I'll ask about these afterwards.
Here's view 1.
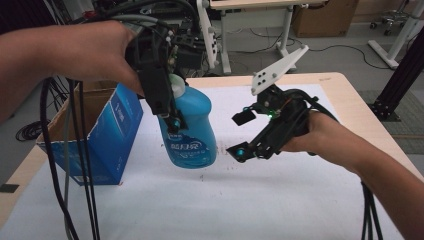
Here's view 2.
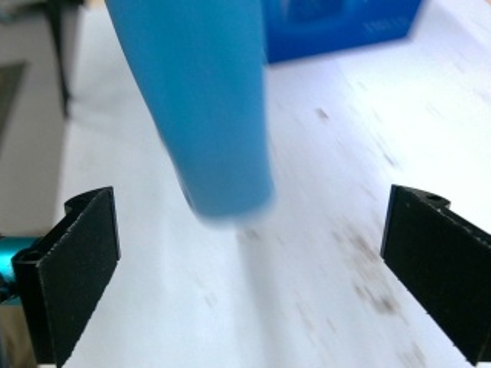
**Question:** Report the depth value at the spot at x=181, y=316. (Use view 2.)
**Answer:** 23 centimeters

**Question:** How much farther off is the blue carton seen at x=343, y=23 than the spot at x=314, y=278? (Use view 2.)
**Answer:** 11 centimeters

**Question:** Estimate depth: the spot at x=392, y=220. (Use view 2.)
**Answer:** 10 centimeters

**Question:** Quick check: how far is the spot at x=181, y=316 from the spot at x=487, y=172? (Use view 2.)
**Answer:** 27 centimeters

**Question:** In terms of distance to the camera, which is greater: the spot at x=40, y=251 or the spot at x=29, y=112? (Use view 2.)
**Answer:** the spot at x=29, y=112

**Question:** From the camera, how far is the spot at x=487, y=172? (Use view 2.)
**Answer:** 29 centimeters

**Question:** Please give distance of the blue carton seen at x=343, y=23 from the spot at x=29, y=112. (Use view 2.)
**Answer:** 149 centimeters

